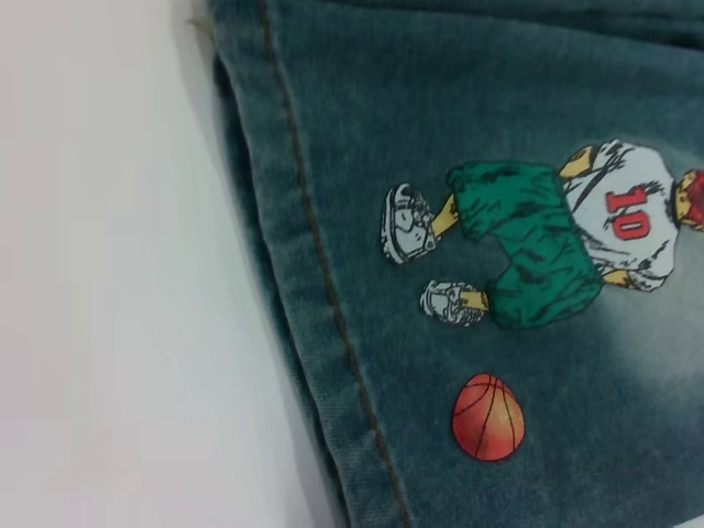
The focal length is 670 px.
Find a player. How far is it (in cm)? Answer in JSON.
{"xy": [590, 226], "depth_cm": 25.1}
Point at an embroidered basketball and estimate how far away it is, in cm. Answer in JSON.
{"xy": [487, 420], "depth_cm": 21.2}
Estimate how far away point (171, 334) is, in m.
0.174
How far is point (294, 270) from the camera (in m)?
0.192
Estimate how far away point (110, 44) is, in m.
0.178
